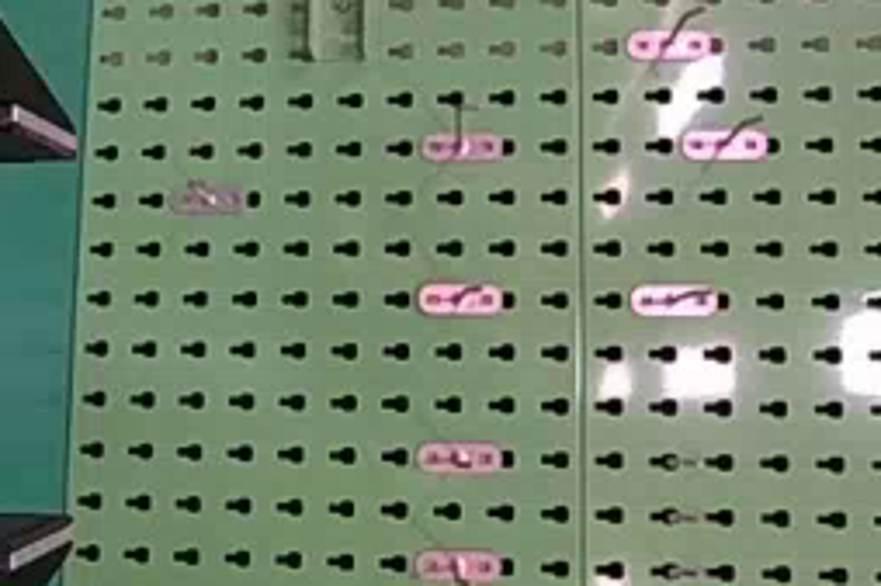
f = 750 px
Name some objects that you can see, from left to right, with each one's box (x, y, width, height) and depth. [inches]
- pink pegboard hook: [170, 180, 76, 35]; 29.1 in
- pink pegboard hook: [416, 551, 87, 35]; 26.9 in
- pink pegboard hook: [416, 440, 87, 35]; 27.3 in
- pink pegboard hook: [416, 284, 90, 35]; 27.9 in
- pink pegboard hook: [423, 132, 83, 31]; 28.4 in
- pink pegboard hook: [628, 31, 90, 31]; 28.1 in
- pink pegboard hook: [631, 284, 90, 35]; 27.3 in
- pink pegboard hook: [680, 128, 90, 35]; 27.5 in

